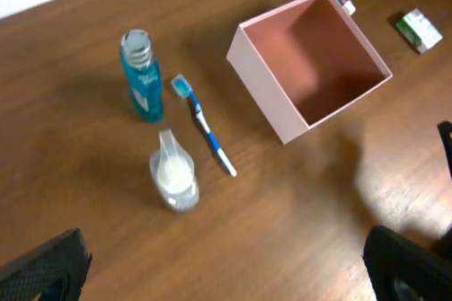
Left/right direction to push the blue bottle to the container near (306,62): right.
The depth of the container near (306,62) relative to the blue bottle, from the camera's perspective: farther.
